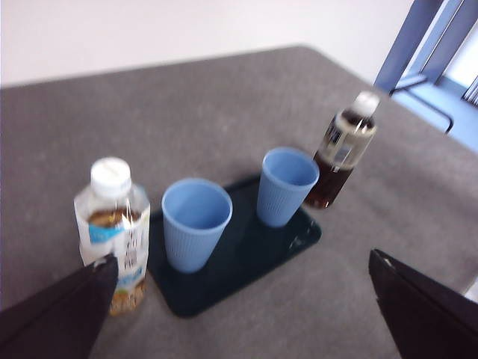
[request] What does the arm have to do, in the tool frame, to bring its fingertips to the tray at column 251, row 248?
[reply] Right: 0.009 m, then down: 0.204 m, then forward: 0.336 m.
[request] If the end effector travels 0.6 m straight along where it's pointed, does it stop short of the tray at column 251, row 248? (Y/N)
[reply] N.
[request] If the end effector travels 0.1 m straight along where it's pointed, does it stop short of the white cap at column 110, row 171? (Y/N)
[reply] Y.
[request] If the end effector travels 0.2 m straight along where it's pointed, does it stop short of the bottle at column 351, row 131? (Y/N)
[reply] Y.
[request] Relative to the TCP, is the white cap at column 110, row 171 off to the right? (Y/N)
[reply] N.
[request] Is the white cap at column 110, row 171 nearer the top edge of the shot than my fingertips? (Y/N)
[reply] Y.
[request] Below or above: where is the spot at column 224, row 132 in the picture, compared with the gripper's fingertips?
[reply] Above.
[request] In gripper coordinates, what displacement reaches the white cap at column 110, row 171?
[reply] Left: 0.112 m, then down: 0.021 m, then forward: 0.160 m.
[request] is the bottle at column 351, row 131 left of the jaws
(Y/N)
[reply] N.
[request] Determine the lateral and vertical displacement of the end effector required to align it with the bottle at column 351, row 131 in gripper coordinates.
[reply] Right: 0.157 m, then down: 0.037 m.
